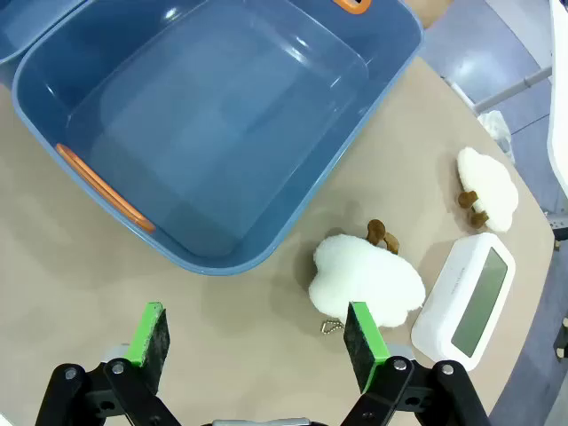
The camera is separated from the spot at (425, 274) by 29.3 centimetres.
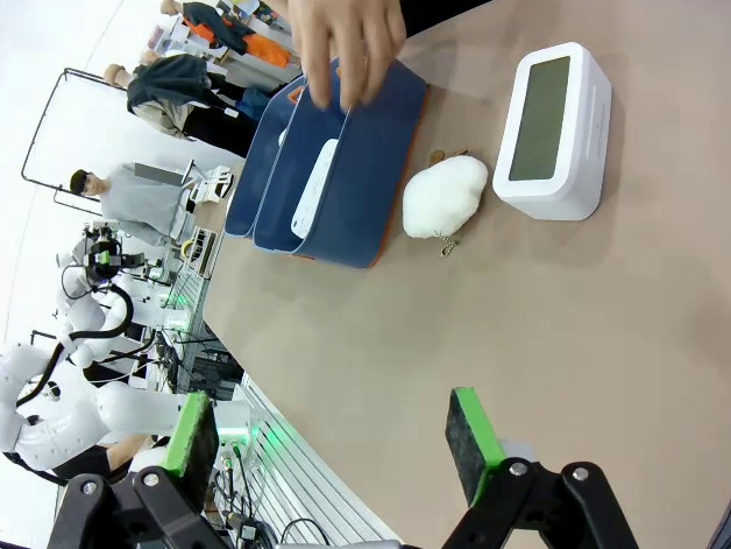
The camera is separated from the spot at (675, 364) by 20.0 centimetres.
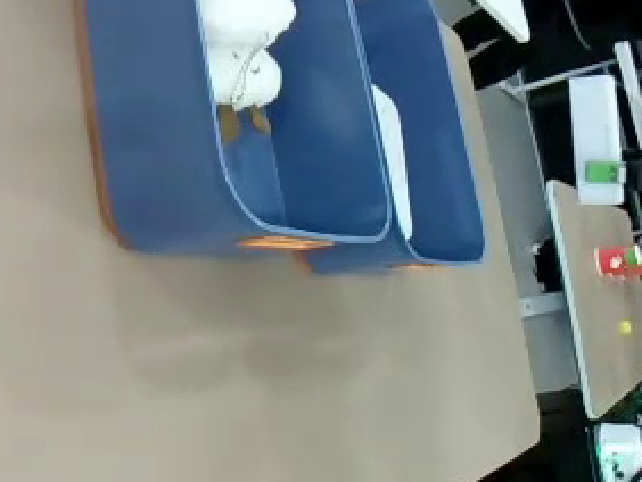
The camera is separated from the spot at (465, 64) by 116.6 centimetres.
